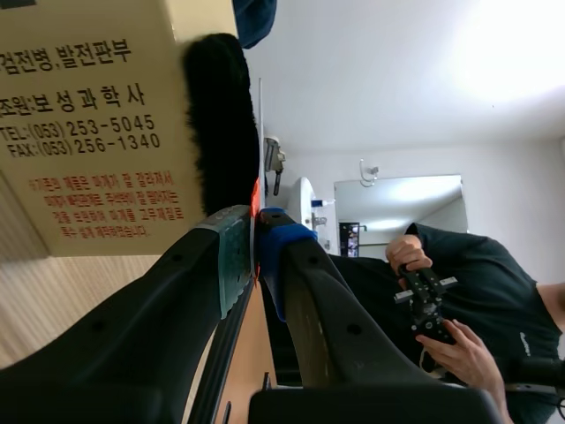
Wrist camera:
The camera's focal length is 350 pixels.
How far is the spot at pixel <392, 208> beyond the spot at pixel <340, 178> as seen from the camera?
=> 0.42 m.
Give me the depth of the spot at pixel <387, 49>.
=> 1.43 m.
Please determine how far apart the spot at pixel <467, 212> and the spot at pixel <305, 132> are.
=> 1.22 m.
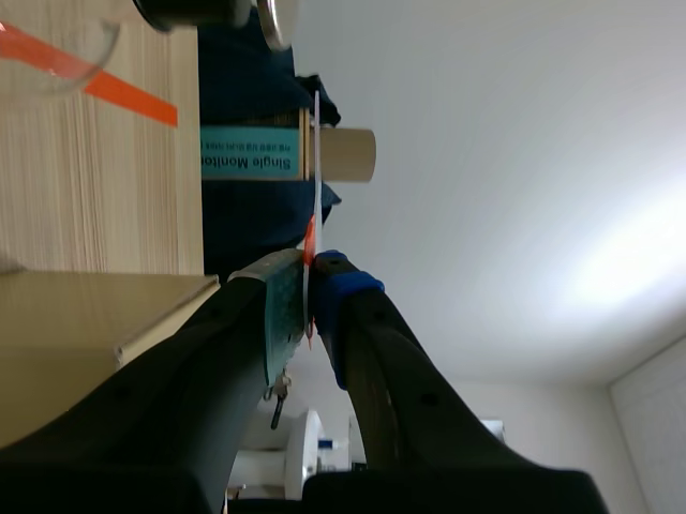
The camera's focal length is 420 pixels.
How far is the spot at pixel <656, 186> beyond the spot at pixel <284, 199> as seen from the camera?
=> 0.61 m.
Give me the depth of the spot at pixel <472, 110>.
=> 1.01 m.
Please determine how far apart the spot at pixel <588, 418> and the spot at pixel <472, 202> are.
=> 1.80 m.
